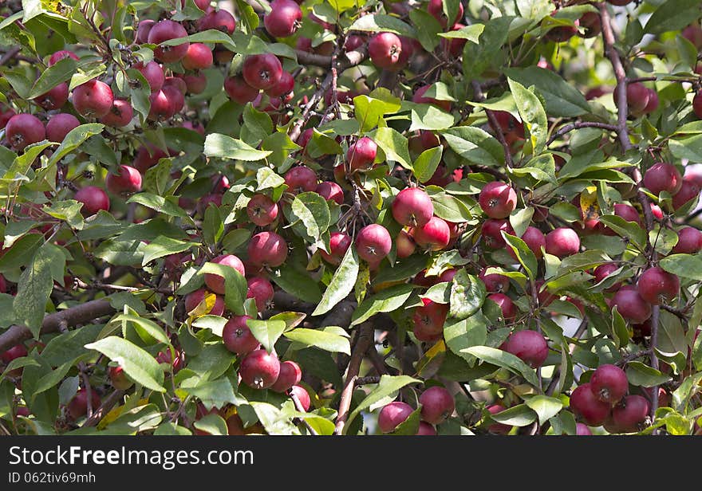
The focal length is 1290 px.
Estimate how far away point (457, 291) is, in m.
1.002
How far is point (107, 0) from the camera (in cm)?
107.3
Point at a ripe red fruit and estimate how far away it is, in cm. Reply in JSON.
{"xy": [412, 207], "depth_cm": 100.7}
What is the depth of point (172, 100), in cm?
113.0
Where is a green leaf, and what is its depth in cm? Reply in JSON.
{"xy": [132, 361], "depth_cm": 89.5}
